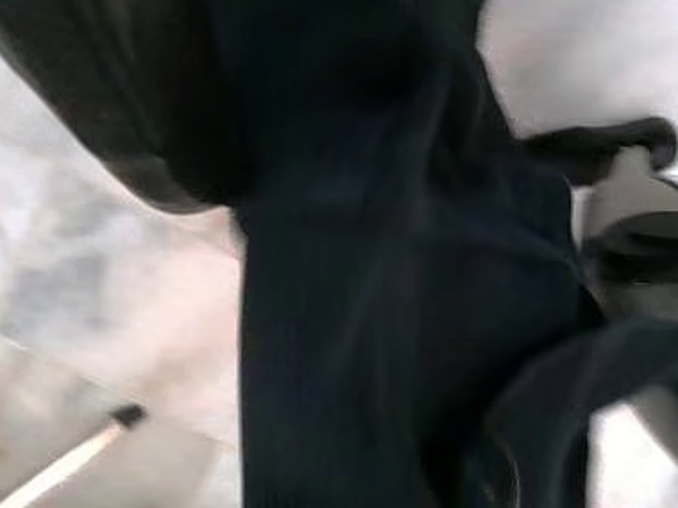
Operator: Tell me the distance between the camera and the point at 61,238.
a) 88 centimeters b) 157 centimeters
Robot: a) 88 centimeters
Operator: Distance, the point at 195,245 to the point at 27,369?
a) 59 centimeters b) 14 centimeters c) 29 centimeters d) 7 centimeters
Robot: c) 29 centimeters
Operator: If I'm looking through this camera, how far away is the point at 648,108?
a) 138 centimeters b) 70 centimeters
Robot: b) 70 centimeters
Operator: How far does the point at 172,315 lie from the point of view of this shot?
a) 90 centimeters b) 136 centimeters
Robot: a) 90 centimeters
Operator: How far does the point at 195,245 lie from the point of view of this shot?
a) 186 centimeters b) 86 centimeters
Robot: b) 86 centimeters
